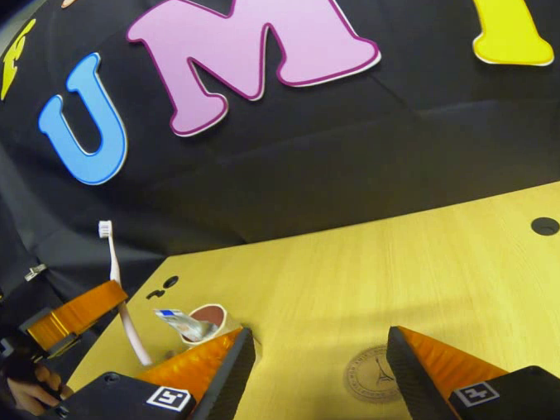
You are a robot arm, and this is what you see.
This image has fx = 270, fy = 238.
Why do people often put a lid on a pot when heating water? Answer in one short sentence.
A lid keeps the heat in, so the water boils faster.
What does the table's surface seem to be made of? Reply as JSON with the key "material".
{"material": "wood"}
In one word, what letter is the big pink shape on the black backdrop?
M
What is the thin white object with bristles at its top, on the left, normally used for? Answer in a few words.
Brushing teeth
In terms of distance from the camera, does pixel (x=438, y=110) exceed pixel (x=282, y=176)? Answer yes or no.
no
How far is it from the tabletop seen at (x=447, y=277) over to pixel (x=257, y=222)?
40.4 centimetres
